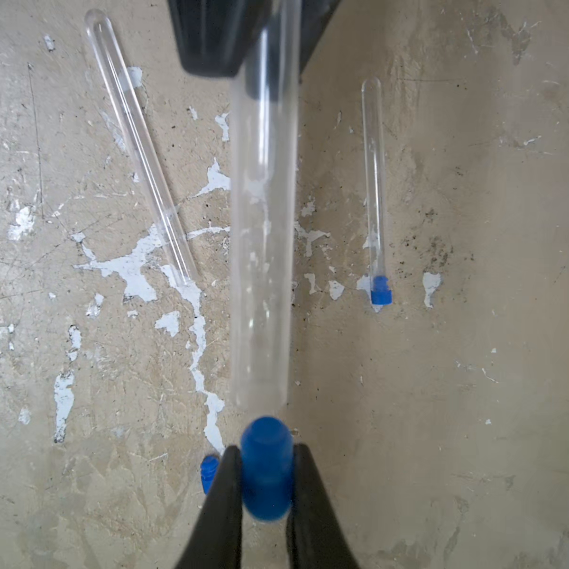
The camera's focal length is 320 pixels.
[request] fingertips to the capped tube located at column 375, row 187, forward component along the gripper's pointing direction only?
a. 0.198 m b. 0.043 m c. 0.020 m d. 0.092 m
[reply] a.
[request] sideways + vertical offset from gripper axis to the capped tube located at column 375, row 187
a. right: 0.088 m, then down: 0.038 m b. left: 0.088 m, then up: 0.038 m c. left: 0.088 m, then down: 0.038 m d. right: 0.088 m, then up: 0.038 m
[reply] d.
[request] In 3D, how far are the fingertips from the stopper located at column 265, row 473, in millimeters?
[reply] 18 mm
